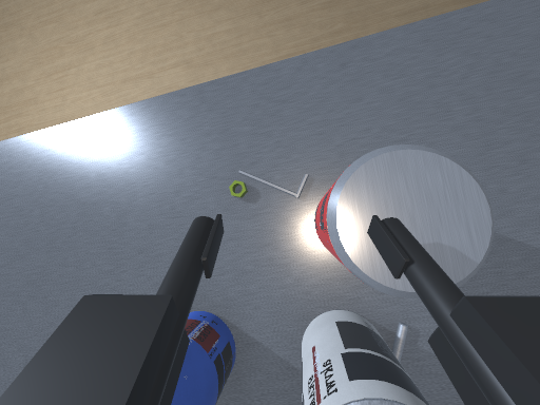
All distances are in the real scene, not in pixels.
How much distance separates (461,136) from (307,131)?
0.144 metres

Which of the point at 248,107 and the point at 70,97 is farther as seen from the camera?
the point at 70,97

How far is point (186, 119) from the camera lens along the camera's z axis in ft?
0.800

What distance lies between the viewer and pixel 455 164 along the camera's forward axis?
0.096 m

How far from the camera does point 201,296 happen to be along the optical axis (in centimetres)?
22.0

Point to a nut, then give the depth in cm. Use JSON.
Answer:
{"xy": [233, 189], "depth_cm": 22.2}

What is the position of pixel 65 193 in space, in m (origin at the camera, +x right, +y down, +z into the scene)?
(-0.251, -0.011, 0.258)

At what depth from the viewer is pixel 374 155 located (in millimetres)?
103

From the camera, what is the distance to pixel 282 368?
0.201 metres

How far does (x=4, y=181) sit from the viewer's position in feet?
0.899

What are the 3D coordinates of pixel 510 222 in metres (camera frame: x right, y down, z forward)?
(0.213, 0.017, 0.185)

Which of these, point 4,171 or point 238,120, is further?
point 4,171

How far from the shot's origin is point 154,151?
246 mm

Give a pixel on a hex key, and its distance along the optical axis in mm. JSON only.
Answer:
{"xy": [275, 186], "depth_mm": 216}

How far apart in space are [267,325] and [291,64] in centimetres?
27.6

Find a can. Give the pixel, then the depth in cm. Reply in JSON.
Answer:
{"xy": [420, 204], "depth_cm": 9.7}

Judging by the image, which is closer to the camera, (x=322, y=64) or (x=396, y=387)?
(x=396, y=387)

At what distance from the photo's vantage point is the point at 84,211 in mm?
251

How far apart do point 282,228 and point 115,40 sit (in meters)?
1.887

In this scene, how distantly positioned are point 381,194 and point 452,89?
194 millimetres
